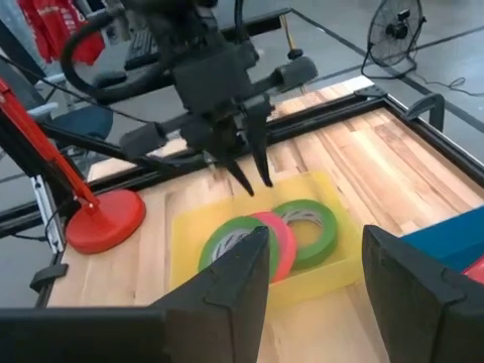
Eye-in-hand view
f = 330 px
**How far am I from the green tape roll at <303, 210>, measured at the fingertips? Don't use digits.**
Seventeen inches

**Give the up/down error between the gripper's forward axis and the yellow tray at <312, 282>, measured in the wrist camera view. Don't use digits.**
Eight inches down

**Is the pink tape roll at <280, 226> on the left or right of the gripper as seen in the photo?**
Left

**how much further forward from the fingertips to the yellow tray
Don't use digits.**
Ten inches

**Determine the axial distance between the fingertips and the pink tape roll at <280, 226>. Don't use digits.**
Thirteen inches

